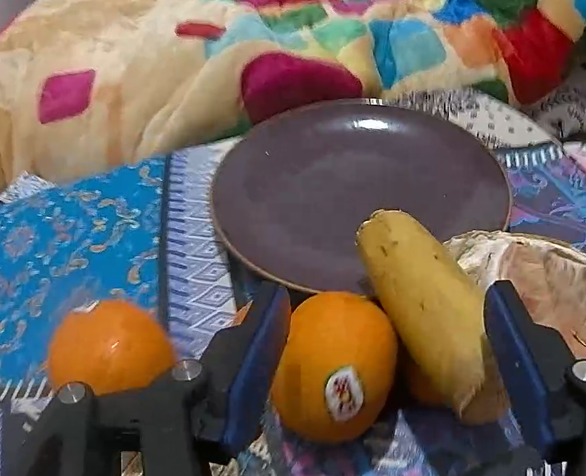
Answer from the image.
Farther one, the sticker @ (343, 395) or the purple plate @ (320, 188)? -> The purple plate.
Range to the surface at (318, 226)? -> 25.6 cm.
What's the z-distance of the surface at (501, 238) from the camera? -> 18.3 cm.
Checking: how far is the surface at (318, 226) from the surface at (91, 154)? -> 36.1 cm.
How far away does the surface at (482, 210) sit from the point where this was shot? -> 23.6 cm.
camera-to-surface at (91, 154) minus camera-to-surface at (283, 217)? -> 21.0 cm.
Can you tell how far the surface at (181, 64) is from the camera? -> 51.5 cm.
